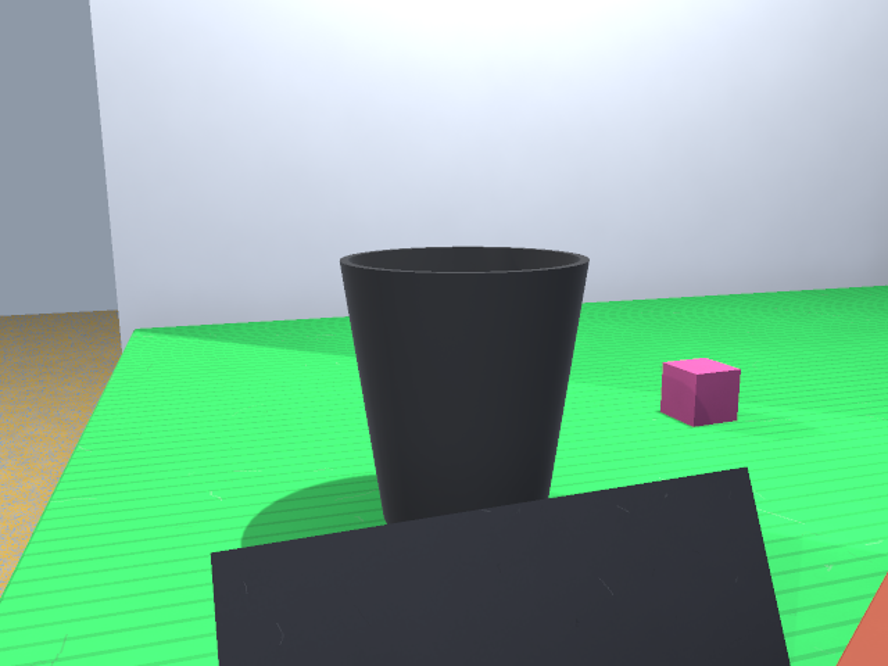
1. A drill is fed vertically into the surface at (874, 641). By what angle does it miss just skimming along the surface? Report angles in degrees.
90 degrees
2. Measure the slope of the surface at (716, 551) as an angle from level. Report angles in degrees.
66 degrees
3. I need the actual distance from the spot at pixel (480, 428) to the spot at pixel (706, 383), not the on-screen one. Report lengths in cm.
17.8 cm
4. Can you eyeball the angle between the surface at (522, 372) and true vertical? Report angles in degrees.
8 degrees
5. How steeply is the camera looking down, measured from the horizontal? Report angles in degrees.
12 degrees
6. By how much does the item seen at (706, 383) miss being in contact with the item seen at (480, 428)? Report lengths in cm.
11.4 cm
